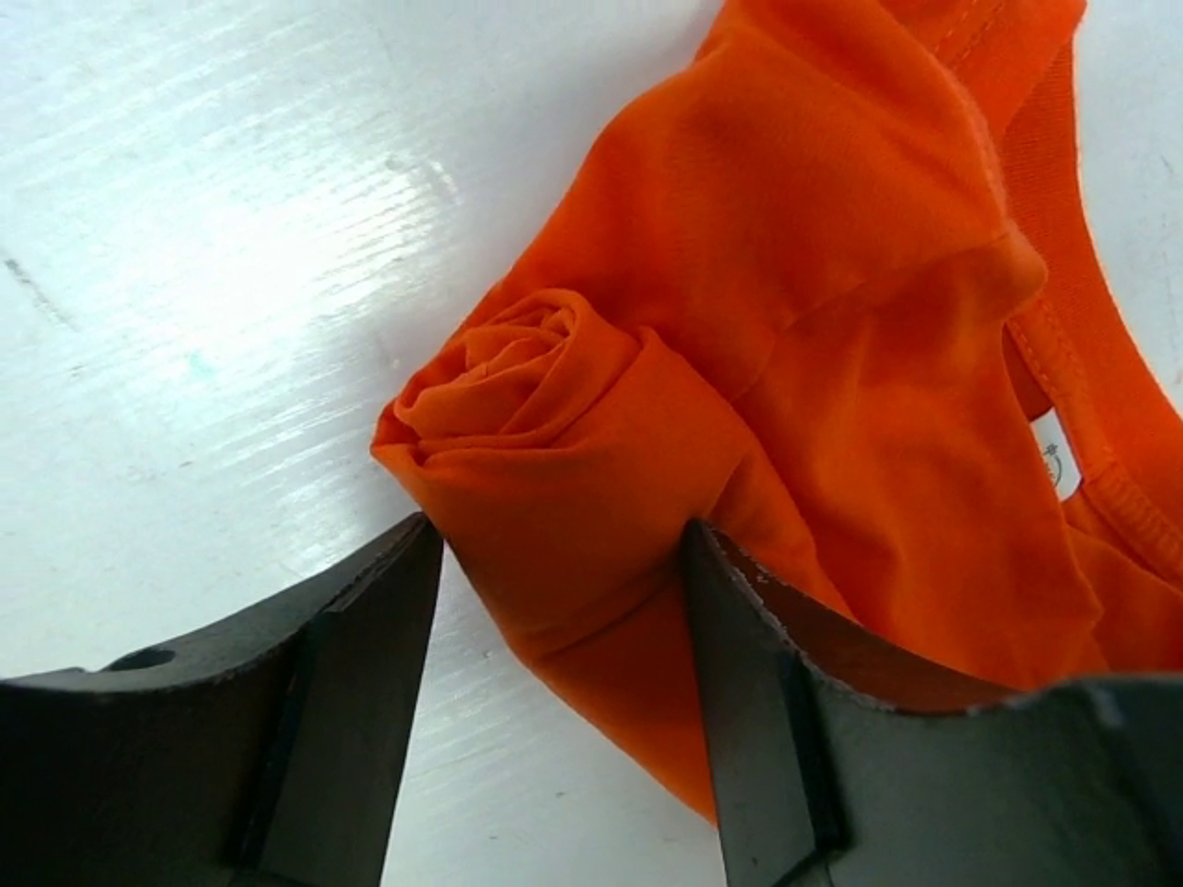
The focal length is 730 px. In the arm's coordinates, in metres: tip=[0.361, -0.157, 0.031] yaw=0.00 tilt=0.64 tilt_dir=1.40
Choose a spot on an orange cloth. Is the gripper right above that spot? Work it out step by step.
Orange cloth: pixel (779, 328)
Going straight down, the gripper lands at: (560, 534)
Offset right in the picture: about 0.043 m
Offset up in the picture: about 0.042 m
Picture right, in the arm's axes = (cos(yaw), sin(yaw)) = (cos(0.00), sin(0.00)) = (1.000, 0.000)
Picture up, in the arm's axes = (-sin(yaw), cos(yaw)) = (0.000, 1.000)
Move = offset right * picture right + offset up * picture up = 0.043 * (1.000, 0.000) + 0.042 * (0.000, 1.000) = (0.043, 0.042) m
New position = tip + move = (0.361, -0.157) + (0.043, 0.042) = (0.404, -0.115) m
Length of the move = sqrt(0.043^2 + 0.042^2) = 0.060 m
Lined up (within 0.02 m)? 0.060 >= 0.02, so no
